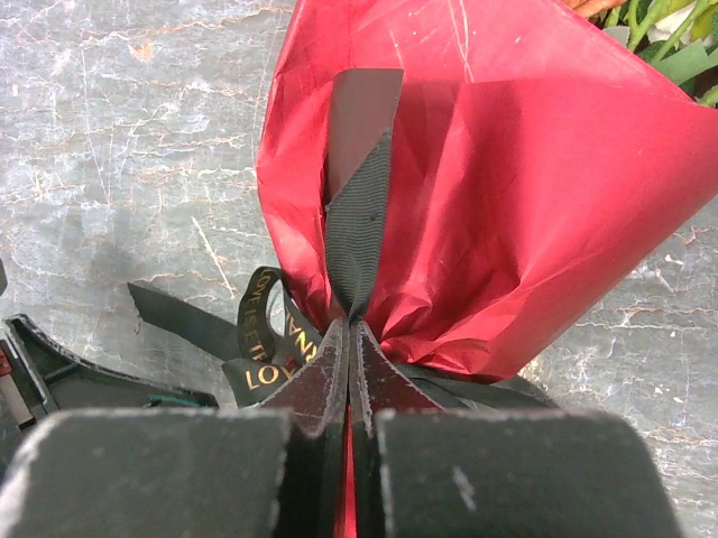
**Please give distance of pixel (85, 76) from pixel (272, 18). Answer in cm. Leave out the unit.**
16.1

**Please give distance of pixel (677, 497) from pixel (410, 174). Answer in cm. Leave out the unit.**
23.5

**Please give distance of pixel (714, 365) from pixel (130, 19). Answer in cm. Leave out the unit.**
45.4

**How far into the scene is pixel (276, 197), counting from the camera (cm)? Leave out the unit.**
22.4

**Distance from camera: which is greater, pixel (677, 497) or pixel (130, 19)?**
pixel (130, 19)

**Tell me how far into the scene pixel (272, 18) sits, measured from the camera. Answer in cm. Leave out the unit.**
30.4

